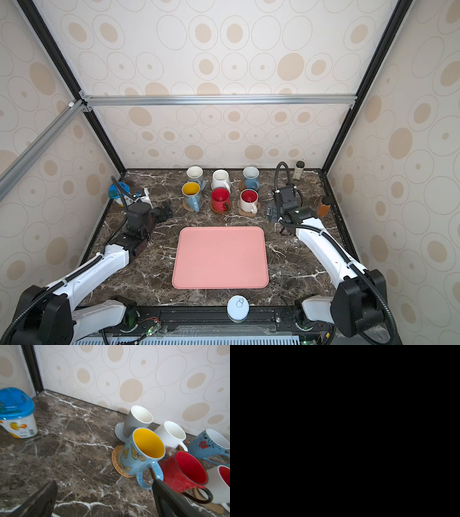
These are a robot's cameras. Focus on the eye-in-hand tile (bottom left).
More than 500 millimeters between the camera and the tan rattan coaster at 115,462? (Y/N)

N.

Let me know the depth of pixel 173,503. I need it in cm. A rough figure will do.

8 centimeters.

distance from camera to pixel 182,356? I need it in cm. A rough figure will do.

37 centimeters.

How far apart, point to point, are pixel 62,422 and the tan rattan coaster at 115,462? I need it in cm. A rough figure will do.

24 centimeters.

